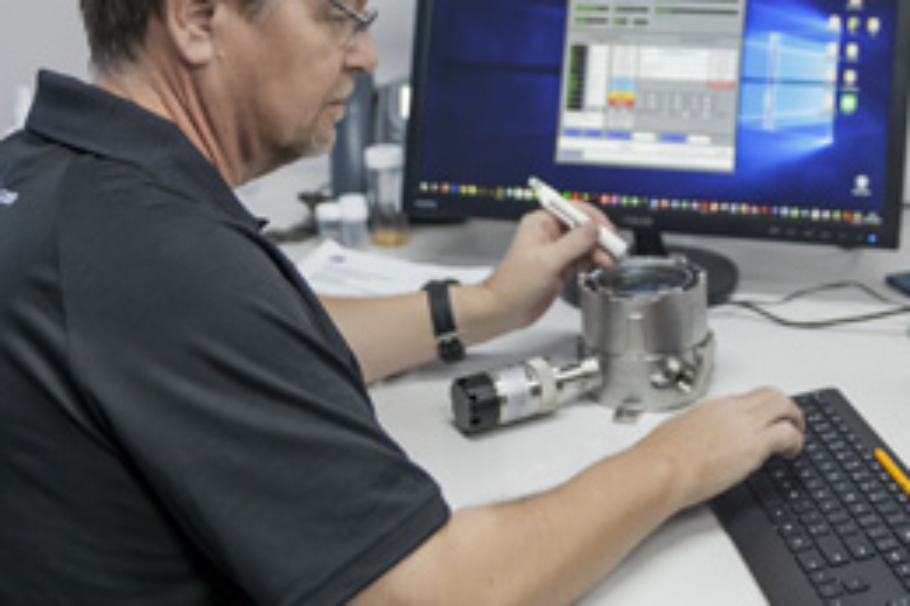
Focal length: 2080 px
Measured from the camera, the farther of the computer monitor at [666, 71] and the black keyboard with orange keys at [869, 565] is the computer monitor.
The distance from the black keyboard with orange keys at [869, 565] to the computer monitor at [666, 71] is 70 centimetres.
